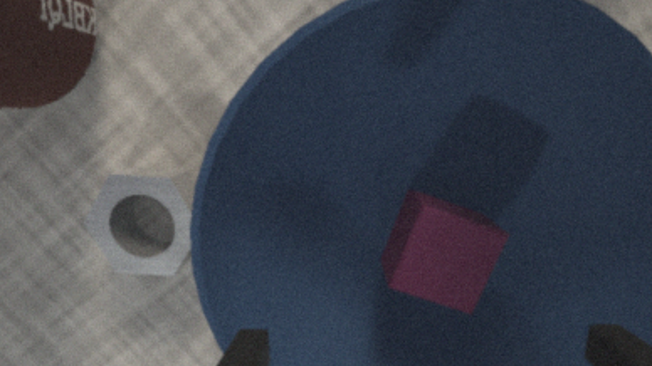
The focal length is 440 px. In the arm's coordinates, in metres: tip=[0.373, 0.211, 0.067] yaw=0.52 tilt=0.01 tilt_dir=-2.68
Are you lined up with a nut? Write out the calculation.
Nut: at (125, 229)
Where the gripper would land: (407, 291)
Error right in the image: about -0.110 m
Error up in the image: about 0.017 m
Image right, in the arm's axes = (cos(yaw), sin(yaw)) = (cos(0.52), sin(0.52)) = (0.868, 0.497)
Image up, in the arm's axes = (-sin(yaw), cos(yaw)) = (-0.497, 0.868)
Move = error right * image right + error up * image up = -0.110 * (0.868, 0.497) + 0.017 * (-0.497, 0.868) = (-0.104, -0.040) m
Goal = tip + move = (0.373, 0.211) + (-0.104, -0.040) = (0.269, 0.171) m
Length of the move = sqrt((-0.104)^2 + (-0.040)^2) = 0.111 m
Lined up (within 0.02 m)? 0.111 >= 0.02, so no
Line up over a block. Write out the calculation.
Block: at (441, 250)
Where the gripper would land: (407, 291)
Error right in the image: about 0.011 m
Error up in the image: about 0.015 m
Image right, in the arm's axes = (cos(yaw), sin(yaw)) = (cos(0.52), sin(0.52)) = (0.868, 0.497)
Image up, in the arm's axes = (-sin(yaw), cos(yaw)) = (-0.497, 0.868)
Move = error right * image right + error up * image up = 0.011 * (0.868, 0.497) + 0.015 * (-0.497, 0.868) = (0.002, 0.018) m
Goal = tip + move = (0.373, 0.211) + (0.002, 0.018) = (0.375, 0.229) m
Length of the move = sqrt(0.002^2 + 0.018^2) = 0.018 m
Lined up already (within 0.02 m)? 0.018 < 0.02, so yes
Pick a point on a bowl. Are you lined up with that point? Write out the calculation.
Bowl: at (476, 136)
Where the gripper would land: (407, 291)
Error right in the image: about 0.029 m
Error up in the image: about 0.050 m
Image right, in the arm's axes = (cos(yaw), sin(yaw)) = (cos(0.52), sin(0.52)) = (0.868, 0.497)
Image up, in the arm's axes = (-sin(yaw), cos(yaw)) = (-0.497, 0.868)
Move = error right * image right + error up * image up = 0.029 * (0.868, 0.497) + 0.050 * (-0.497, 0.868) = (0.000, 0.058) m
Goal = tip + move = (0.373, 0.211) + (0.000, 0.058) = (0.373, 0.269) m
Length of the move = sqrt(0.000^2 + 0.058^2) = 0.058 m
Lined up (within 0.02 m)? 0.058 >= 0.02, so no
